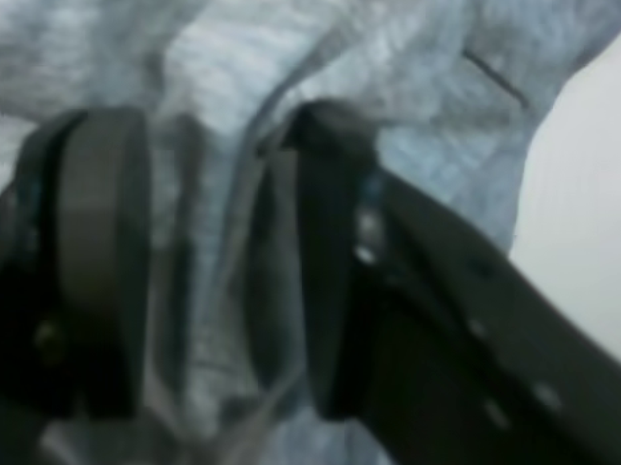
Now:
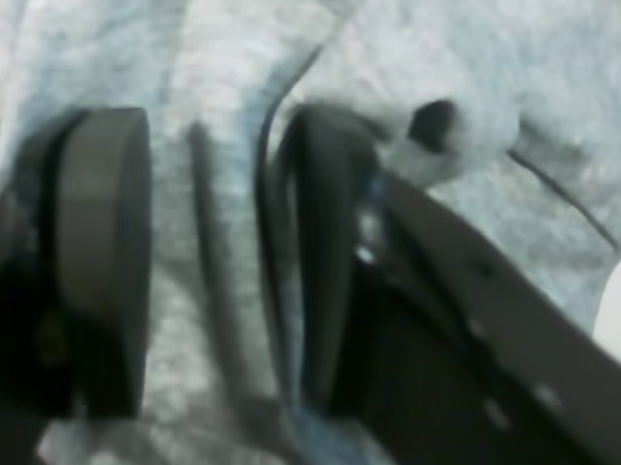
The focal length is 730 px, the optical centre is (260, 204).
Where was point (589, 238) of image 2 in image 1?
[490, 91]
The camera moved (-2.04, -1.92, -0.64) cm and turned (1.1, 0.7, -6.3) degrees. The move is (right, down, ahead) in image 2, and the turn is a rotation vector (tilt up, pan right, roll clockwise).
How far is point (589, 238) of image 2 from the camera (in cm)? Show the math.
In image 1: (490, 91)
Lens distortion: small
Without the rotation = (490, 91) rotated by (-1.1, -0.7, 6.3) degrees = (490, 131)
Disparity in y = 131 − 238 = -107 px
Pixels from centre = 131 − 204 = -73 px
Depth = (focal length × move down − pixels from centre × move ahead) / disparity = (730 × (-1.92) − (-73) × (-0.64)) / (-107) = (-1401.6 − 46.72) / (-107) = -1448.32 / (-107) = 13.5 cm
